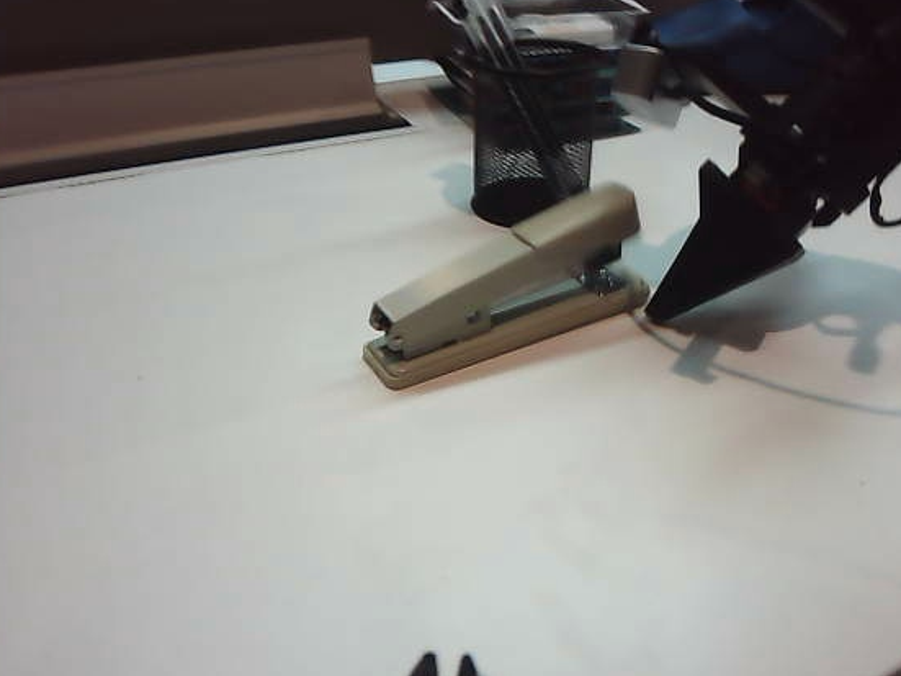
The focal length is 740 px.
<question>For a 69 mm opening, is the stapler at 545,280 narrow enough?
a: Yes
b: No</question>
<answer>a</answer>
<question>Can u tell how long the stapler at 545,280 is
a: 75 mm
b: 130 mm</question>
<answer>b</answer>
<question>Can you tell how far the stapler at 545,280 is from the camera?
a: 110 mm
b: 364 mm
c: 661 mm
d: 200 mm</question>
<answer>b</answer>
